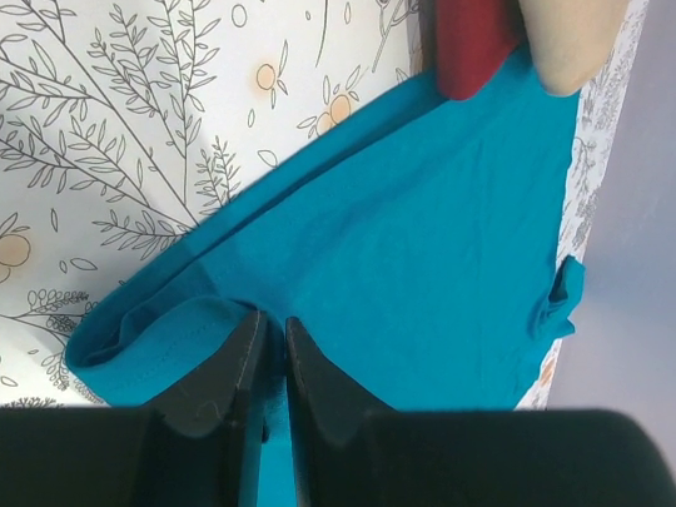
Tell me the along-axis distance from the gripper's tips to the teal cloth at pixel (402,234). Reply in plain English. 10.3 cm along the approach axis.
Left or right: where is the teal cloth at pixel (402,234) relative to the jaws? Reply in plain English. Right, I think.
